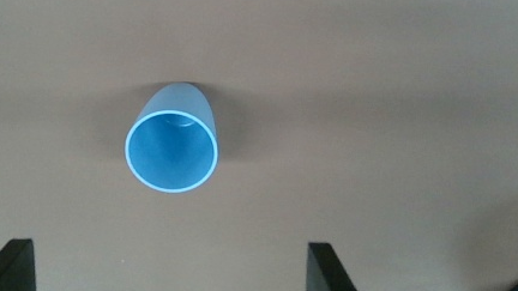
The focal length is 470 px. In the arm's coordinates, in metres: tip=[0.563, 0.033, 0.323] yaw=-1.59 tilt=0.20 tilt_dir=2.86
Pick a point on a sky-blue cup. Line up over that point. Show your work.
Sky-blue cup: at (172, 147)
Going straight down, the gripper lands at: (207, 46)
Gap right in the picture: about -0.035 m
Gap up in the picture: about -0.097 m
Picture right, in the arm's axes = (cos(yaw), sin(yaw)) = (cos(-1.59), sin(-1.59)) = (-0.019, -1.000)
Picture up, in the arm's axes = (-sin(yaw), cos(yaw)) = (1.000, -0.019)
Move = gap right * picture right + gap up * picture up = -0.035 * (-0.019, -1.000) + (-0.097) * (1.000, -0.019) = (-0.096, 0.037) m
Goal = tip + move = (0.563, 0.033) + (-0.096, 0.037) = (0.467, 0.070) m
Distance to move = sqrt((-0.096)^2 + 0.037^2) = 0.103 m
Already lined up (within 0.02 m)? 0.103 >= 0.02, so no
